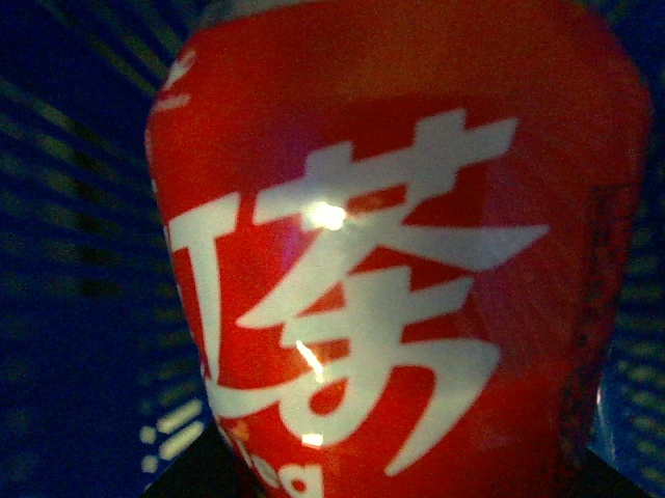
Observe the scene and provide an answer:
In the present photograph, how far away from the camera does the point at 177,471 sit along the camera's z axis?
0.069 m
